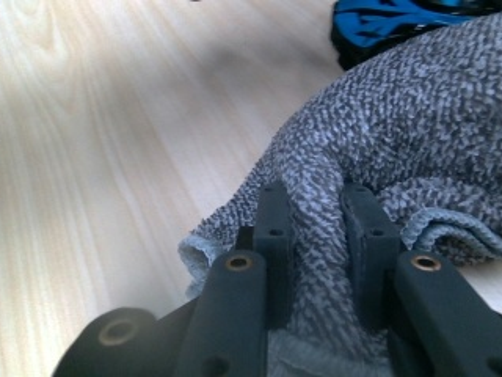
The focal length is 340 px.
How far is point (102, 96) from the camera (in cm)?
19.6
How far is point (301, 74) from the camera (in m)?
0.17
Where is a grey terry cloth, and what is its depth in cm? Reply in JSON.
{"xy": [465, 123], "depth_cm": 8.6}
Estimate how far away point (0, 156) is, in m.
0.19
